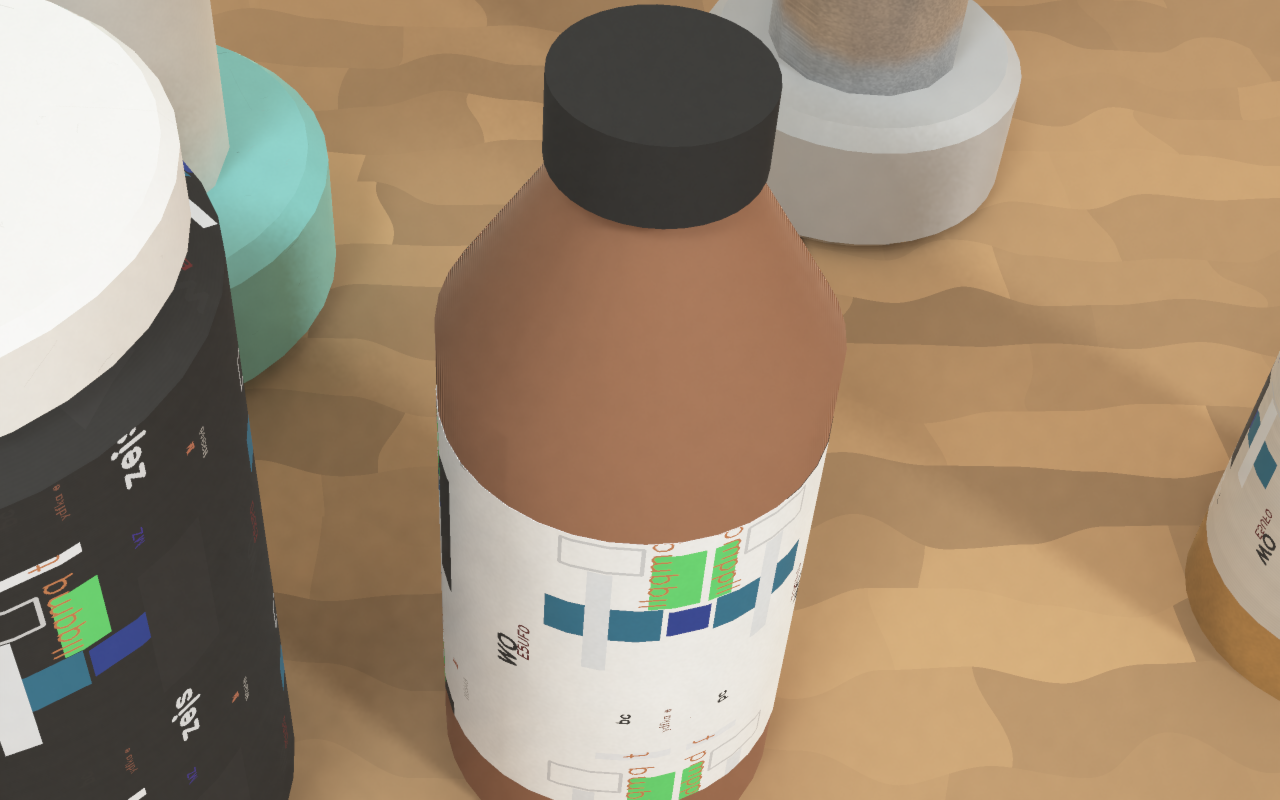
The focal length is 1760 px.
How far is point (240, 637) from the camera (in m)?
0.254
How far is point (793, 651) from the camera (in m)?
0.336
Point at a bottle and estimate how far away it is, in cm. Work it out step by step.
Position in the image: (631, 427)
Edge pixels: (436, 402), (835, 402)
Apparent size = 835 - 436 = 399 px
Physical size ≈ 5.6 cm
Distance = focal length · physical size / apparent size = 1760 · 5.6 / 399 = 24.7 cm
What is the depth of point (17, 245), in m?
0.196
